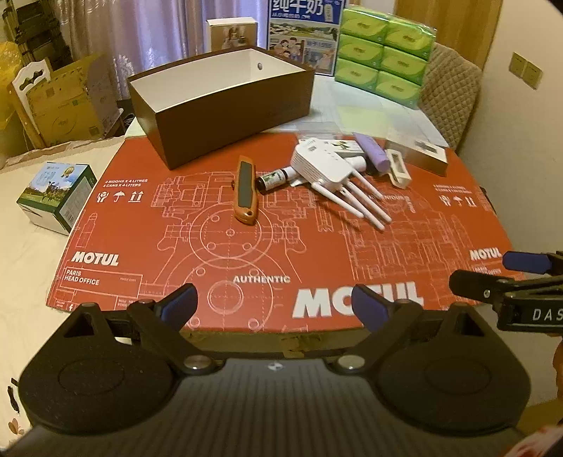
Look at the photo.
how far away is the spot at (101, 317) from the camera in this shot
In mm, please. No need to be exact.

73 mm

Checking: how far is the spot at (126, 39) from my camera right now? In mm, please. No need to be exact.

1206 mm

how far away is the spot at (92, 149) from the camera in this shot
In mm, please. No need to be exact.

915 mm

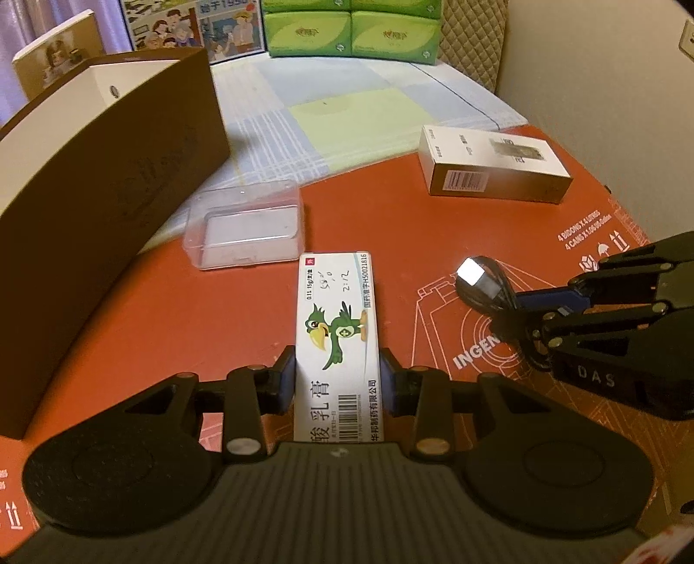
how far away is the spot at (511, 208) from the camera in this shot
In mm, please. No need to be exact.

256 mm

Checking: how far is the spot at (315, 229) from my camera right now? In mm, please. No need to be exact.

243 mm

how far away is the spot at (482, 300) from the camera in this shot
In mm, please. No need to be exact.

191 mm

